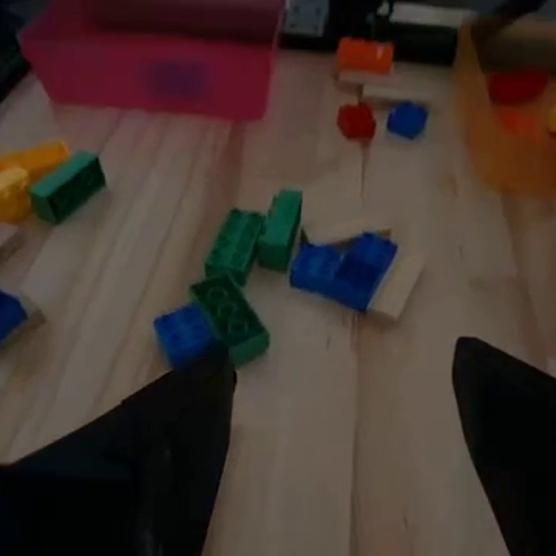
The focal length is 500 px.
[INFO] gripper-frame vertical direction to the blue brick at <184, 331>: Down.
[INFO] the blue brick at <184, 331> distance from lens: 335 mm.
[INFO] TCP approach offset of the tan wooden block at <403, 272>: 271 mm.
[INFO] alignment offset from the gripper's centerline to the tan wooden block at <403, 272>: 64 mm to the right, 69 mm down.
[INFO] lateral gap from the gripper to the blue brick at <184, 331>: 92 mm to the left.
